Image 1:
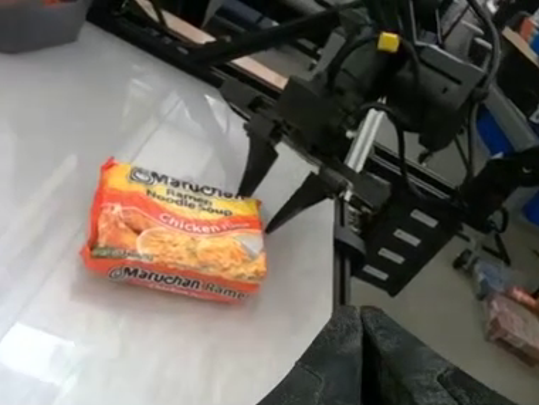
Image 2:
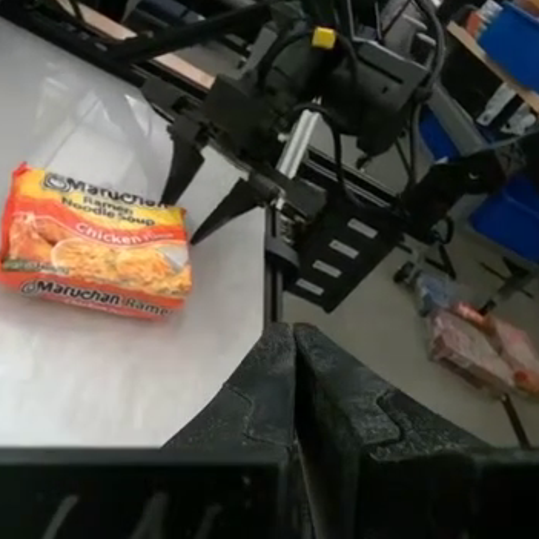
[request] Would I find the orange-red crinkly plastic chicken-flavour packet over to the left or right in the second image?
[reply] left
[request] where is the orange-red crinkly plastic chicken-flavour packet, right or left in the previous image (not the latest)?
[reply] left
